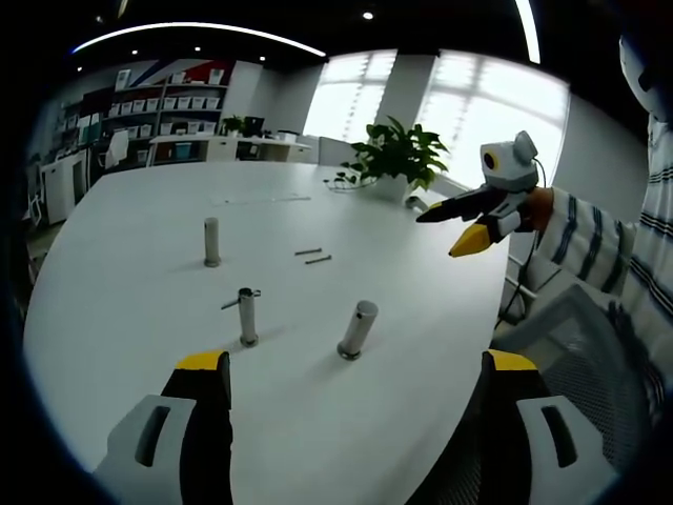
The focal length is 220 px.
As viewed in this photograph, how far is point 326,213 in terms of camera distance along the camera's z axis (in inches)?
22.00

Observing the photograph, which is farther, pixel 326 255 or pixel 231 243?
pixel 326 255

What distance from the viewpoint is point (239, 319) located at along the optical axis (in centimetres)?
21.0

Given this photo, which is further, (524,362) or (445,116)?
(445,116)

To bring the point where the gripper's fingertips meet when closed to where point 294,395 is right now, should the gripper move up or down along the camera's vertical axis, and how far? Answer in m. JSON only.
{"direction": "down", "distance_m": 0.059}

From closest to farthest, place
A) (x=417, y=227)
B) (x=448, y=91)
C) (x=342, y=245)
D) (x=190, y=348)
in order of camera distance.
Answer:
(x=190, y=348)
(x=342, y=245)
(x=417, y=227)
(x=448, y=91)

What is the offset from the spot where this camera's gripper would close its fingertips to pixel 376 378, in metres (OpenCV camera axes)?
(0.021, 0.061, 0.082)

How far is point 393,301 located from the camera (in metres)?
0.317

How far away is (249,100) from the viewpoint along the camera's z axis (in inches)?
146.07

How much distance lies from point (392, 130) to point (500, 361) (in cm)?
90.5

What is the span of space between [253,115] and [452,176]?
450.5cm

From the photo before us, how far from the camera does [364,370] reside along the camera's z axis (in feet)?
0.664

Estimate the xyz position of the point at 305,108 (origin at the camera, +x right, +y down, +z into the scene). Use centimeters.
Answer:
(-91.4, -292.1, 361.0)

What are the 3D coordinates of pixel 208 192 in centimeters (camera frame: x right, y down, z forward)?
(-38.3, -17.5, 48.8)

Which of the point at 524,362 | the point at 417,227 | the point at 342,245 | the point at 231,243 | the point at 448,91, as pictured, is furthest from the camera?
the point at 448,91

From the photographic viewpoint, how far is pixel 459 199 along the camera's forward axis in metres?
0.291

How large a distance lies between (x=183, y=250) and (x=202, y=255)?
3.6 centimetres

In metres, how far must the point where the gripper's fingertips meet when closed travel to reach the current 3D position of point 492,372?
0.072

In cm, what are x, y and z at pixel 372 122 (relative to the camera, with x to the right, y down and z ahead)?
(29.9, -194.2, 278.2)

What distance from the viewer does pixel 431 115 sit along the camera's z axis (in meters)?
2.169

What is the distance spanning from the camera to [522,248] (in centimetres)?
182.0

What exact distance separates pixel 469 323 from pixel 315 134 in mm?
4067

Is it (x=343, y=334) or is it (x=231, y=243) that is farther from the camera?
(x=231, y=243)

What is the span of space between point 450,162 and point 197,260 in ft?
8.491

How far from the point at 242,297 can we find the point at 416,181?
942 millimetres

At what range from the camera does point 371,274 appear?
0.365 meters

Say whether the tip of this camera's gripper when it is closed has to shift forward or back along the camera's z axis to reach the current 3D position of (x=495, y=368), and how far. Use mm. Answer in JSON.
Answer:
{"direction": "back", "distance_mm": 38}
